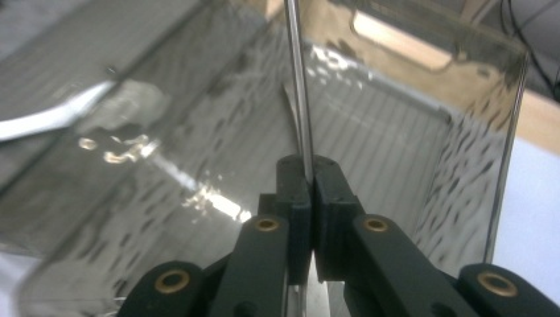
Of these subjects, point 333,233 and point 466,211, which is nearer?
point 333,233

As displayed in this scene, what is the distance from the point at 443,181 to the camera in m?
0.204

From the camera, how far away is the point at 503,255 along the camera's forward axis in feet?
0.677

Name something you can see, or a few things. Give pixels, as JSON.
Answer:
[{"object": "thin metal utensil", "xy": [299, 79]}]

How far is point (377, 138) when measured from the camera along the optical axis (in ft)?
0.771

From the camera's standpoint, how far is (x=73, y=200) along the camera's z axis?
0.184m

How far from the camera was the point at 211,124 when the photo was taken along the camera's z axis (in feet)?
0.726

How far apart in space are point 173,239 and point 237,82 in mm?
127

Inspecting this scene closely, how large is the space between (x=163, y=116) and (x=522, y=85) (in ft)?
0.745

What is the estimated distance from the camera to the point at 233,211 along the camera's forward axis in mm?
195

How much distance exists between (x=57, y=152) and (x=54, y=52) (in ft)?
0.309

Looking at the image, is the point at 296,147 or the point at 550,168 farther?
the point at 550,168

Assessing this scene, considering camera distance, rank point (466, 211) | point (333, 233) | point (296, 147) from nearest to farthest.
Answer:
point (333, 233) → point (466, 211) → point (296, 147)

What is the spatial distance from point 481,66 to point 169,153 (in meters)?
0.236

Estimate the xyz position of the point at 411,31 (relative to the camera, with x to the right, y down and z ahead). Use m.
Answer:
(0.100, -0.097, 0.216)

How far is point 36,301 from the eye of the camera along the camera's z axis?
0.160 m

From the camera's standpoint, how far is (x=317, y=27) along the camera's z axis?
254 mm

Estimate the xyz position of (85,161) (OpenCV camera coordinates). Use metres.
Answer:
(-0.133, 0.002, 0.196)
